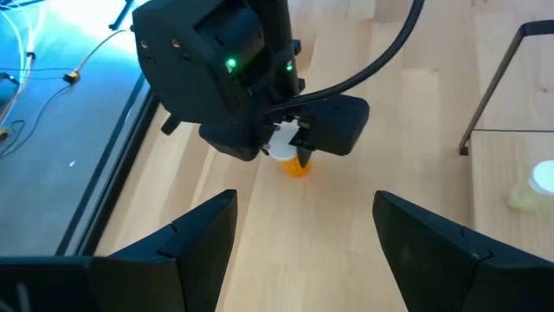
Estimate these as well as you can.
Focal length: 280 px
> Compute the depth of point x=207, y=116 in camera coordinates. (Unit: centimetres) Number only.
18.9
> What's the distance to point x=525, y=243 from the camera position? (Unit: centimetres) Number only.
24.0
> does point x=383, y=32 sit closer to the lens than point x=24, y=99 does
Yes
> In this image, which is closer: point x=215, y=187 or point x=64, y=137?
point x=215, y=187
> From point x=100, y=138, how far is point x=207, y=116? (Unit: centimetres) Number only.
223.3
